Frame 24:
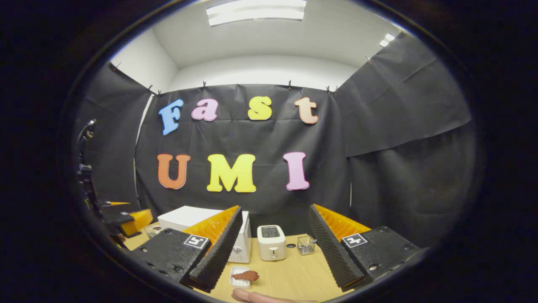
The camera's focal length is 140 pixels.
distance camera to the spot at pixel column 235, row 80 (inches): 48
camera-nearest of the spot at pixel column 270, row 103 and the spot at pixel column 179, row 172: spot at pixel column 179, row 172
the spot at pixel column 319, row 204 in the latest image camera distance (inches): 35
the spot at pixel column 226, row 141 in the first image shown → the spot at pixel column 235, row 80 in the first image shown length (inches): 32
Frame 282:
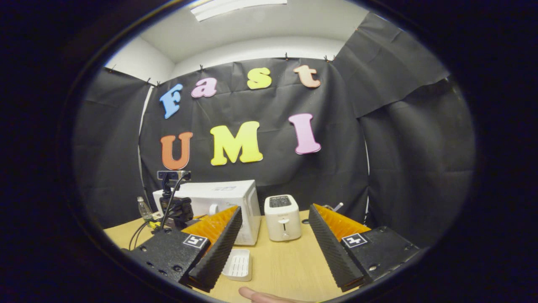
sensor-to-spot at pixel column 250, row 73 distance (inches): 37
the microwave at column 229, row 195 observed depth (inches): 15
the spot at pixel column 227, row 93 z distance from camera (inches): 37
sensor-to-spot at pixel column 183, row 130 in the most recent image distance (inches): 34
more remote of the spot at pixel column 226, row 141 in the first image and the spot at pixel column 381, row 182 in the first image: spot at pixel column 226, row 141 in the first image
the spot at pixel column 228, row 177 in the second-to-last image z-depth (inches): 36
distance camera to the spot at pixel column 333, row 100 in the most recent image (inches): 33
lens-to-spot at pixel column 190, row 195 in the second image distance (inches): 15
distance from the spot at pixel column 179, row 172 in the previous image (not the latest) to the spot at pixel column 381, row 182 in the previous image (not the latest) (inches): 56
